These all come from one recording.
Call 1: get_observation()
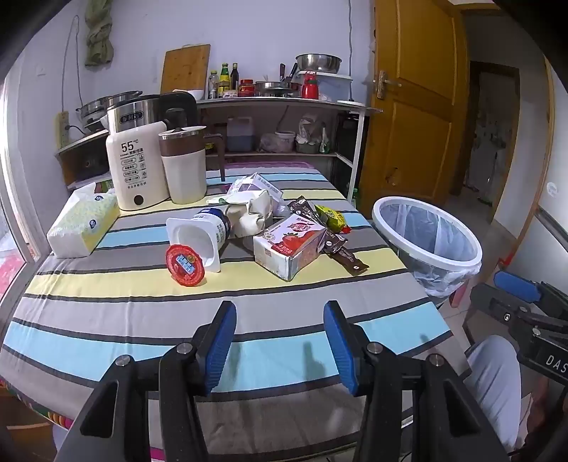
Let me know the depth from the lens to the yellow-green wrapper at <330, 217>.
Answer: 28.7 centimeters
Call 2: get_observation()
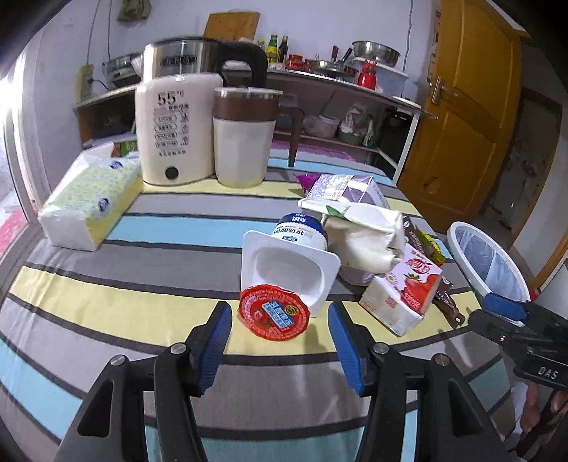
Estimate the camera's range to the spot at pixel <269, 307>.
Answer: 12.7 centimeters
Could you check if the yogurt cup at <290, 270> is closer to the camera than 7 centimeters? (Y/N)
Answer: N
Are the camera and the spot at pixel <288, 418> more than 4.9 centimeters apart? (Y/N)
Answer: Y
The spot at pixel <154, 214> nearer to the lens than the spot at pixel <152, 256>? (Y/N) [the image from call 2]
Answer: N
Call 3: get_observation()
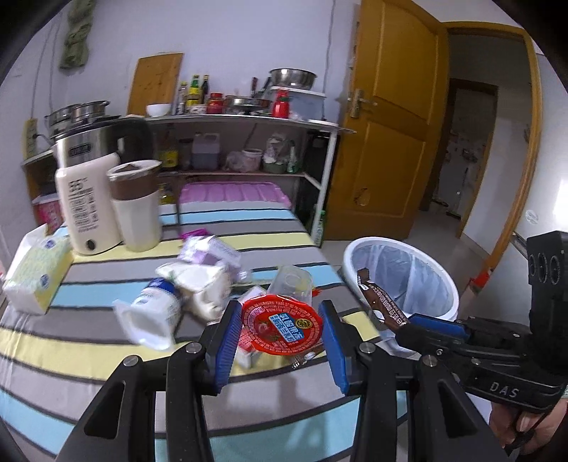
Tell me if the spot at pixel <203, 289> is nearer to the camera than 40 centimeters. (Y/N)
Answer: Y
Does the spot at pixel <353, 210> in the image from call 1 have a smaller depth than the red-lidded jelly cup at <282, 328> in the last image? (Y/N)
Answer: N
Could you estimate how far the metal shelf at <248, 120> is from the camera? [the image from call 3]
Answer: 85.3 centimeters
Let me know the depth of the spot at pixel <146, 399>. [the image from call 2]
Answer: 9.3 centimeters
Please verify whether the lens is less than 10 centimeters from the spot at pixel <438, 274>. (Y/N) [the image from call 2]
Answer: N
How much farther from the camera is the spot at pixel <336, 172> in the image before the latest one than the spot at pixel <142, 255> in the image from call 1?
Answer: 13.4 centimeters
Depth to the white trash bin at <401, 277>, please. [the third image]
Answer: 45.2 centimeters
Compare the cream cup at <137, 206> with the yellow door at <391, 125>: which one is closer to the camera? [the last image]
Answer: the cream cup
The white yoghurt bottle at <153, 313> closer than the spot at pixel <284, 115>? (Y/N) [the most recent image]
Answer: Y
